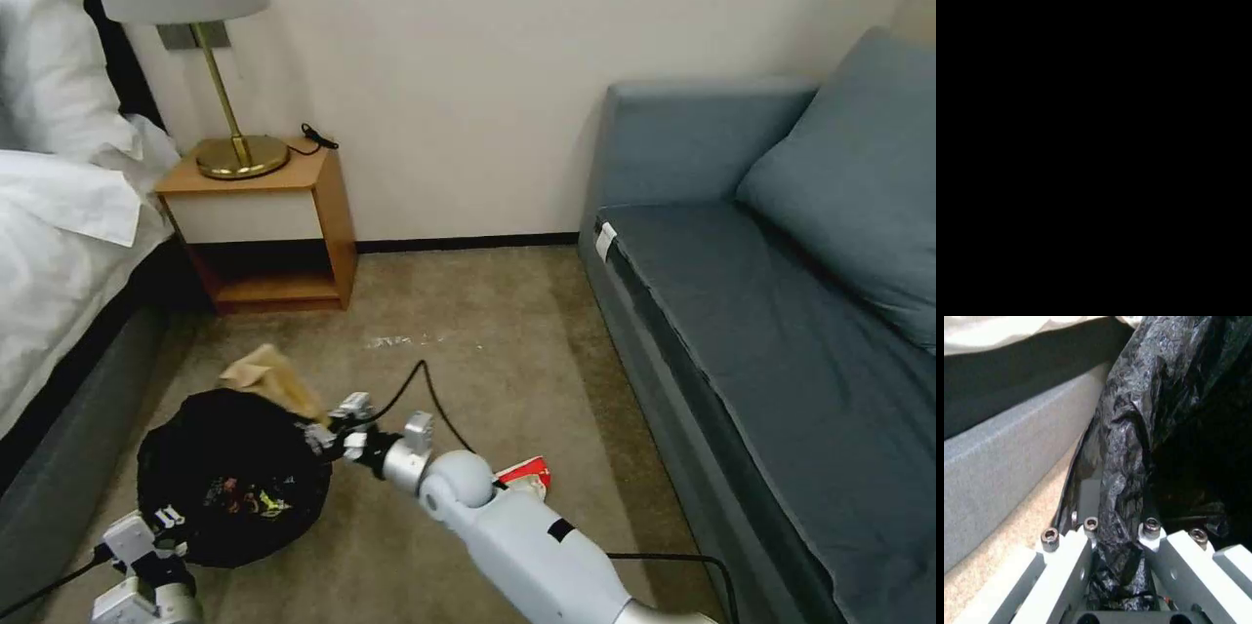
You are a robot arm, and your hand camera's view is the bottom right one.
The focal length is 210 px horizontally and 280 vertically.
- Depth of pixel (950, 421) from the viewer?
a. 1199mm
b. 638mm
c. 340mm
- c.
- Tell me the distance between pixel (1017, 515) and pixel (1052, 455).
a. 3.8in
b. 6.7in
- b.
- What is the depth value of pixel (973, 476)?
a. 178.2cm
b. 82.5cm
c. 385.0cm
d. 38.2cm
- d.
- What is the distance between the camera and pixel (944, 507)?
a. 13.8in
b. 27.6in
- a.
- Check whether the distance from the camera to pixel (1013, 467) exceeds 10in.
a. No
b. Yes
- b.
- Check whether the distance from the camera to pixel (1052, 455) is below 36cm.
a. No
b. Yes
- a.
